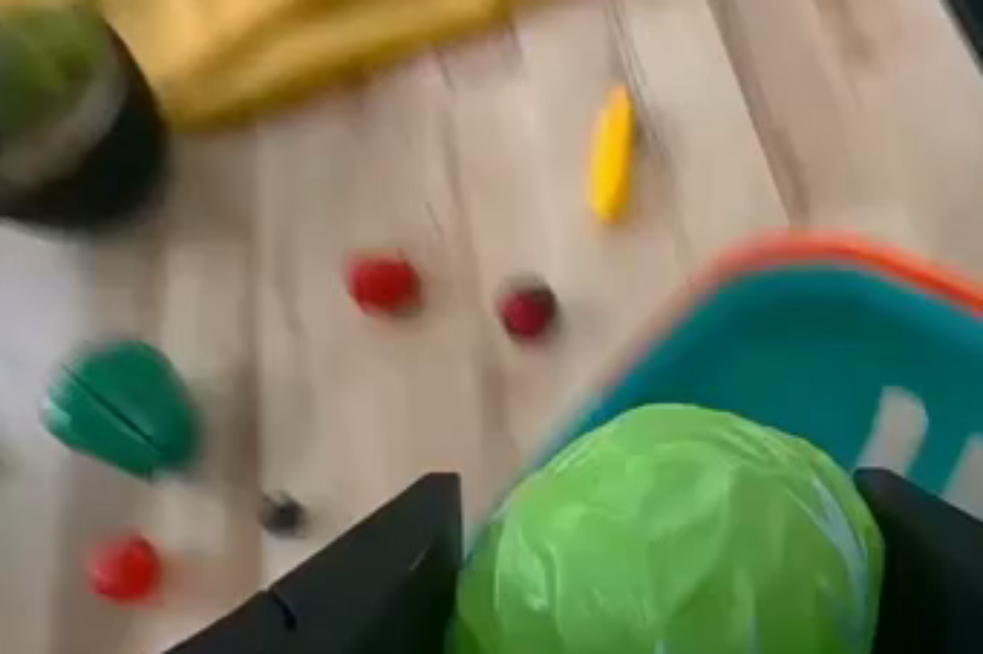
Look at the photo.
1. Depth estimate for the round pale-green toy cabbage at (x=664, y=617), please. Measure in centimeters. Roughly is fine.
Approximately 8 cm.
